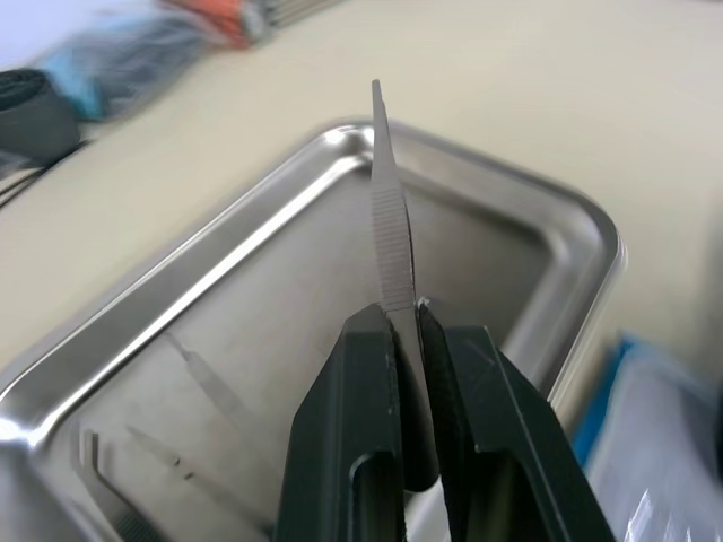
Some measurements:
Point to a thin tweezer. column 392, row 226
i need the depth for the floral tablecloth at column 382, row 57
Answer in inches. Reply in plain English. I'd need a view that shows the floral tablecloth, and this one doesn't.
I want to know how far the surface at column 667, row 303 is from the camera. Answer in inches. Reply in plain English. Depth: 9.0 inches.
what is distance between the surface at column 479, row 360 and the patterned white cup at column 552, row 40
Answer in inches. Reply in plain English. This photo doesn't show any patterned white cup.
